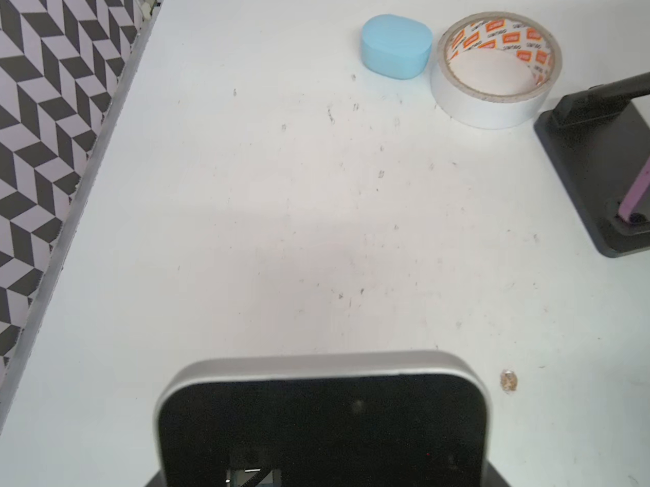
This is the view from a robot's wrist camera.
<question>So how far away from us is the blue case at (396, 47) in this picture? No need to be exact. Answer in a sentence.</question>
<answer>From the lens, the blue case at (396, 47) is about 31 centimetres away.</answer>
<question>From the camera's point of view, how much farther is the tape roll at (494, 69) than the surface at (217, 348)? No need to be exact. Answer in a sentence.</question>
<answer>The distance from the camera to the tape roll at (494, 69) exceeds that to the surface at (217, 348) by 8 centimetres.</answer>
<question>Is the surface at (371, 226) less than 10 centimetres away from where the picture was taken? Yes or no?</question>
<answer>no</answer>
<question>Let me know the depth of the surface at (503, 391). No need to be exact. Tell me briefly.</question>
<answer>The depth of the surface at (503, 391) is 21 centimetres.</answer>
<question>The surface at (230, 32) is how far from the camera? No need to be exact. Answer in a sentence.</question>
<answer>The surface at (230, 32) has a depth from the camera of 37 centimetres.</answer>
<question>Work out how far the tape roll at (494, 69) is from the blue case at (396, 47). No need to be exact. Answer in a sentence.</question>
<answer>From the tape roll at (494, 69) to the blue case at (396, 47) it is 8 centimetres.</answer>
